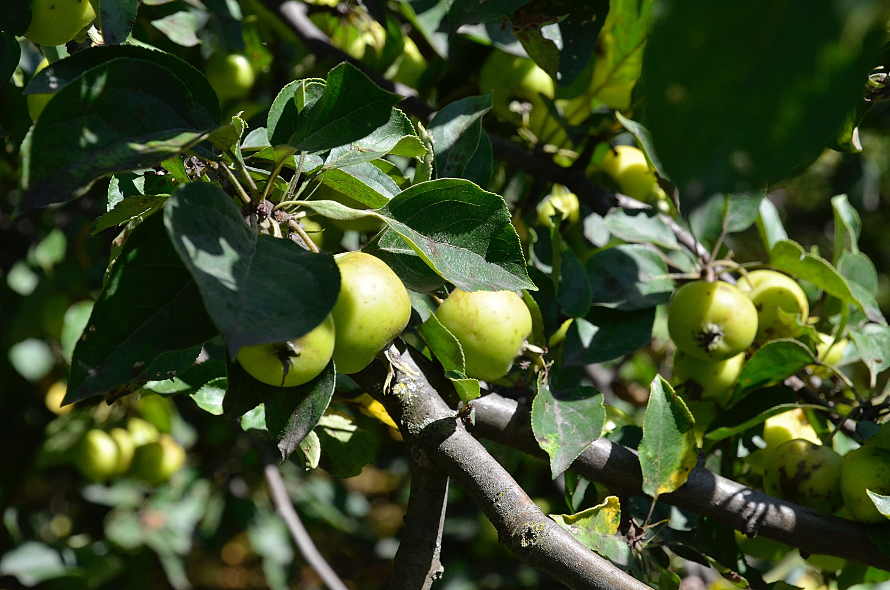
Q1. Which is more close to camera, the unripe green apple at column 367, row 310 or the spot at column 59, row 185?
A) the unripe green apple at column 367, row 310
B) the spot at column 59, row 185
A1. B

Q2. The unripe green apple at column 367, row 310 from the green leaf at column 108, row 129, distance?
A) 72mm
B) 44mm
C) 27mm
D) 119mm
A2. D

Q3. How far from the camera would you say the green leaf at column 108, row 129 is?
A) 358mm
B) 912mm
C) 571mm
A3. A

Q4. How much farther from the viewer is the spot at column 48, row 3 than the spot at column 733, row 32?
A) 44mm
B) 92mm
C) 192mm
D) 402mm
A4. C

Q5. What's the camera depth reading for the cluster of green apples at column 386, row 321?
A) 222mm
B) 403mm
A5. B

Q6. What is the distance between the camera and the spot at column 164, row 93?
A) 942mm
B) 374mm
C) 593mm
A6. B

